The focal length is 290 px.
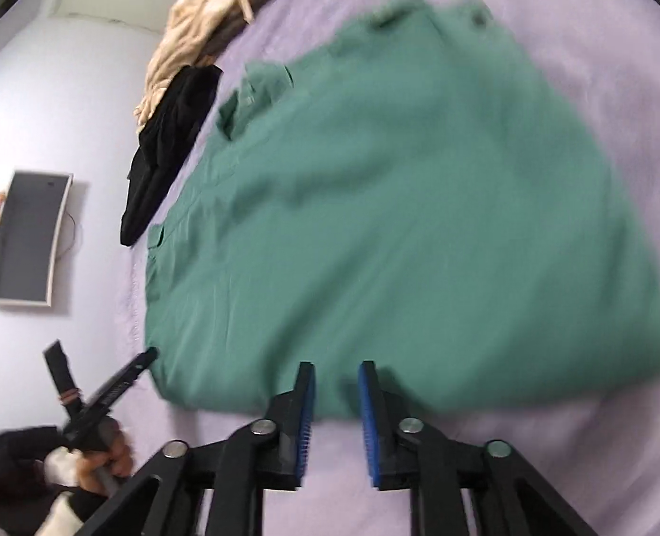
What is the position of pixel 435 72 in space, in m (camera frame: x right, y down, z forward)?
(0.059, -0.114, 0.132)

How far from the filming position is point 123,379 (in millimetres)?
252

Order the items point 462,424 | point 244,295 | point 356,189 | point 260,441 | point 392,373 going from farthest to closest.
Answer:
point 244,295, point 356,189, point 392,373, point 462,424, point 260,441

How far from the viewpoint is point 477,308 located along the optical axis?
0.11m

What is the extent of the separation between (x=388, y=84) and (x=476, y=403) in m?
0.18

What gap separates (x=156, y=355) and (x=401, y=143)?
13.59 inches

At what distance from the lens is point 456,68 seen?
0.12 m

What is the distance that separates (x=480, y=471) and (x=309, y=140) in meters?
0.21

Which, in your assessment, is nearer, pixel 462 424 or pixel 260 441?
pixel 260 441

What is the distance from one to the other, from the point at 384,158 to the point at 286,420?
13.5 centimetres

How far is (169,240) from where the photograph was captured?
0.34m

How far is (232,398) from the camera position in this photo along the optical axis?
19.0cm

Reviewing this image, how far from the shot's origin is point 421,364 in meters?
0.12

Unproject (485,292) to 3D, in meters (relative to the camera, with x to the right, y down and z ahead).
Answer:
(0.062, 0.009, 0.105)

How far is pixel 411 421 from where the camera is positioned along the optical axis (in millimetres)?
78

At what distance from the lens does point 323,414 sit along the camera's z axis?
0.15 meters

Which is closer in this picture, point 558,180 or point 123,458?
point 558,180

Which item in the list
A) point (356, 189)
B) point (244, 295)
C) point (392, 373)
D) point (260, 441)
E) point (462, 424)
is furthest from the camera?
point (244, 295)

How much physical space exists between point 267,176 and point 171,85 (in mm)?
496

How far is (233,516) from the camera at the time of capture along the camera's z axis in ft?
0.14

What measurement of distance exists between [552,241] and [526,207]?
1.8 cm

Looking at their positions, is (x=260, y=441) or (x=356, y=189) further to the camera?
(x=356, y=189)

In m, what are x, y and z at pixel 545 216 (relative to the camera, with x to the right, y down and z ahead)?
(0.084, -0.022, 0.091)
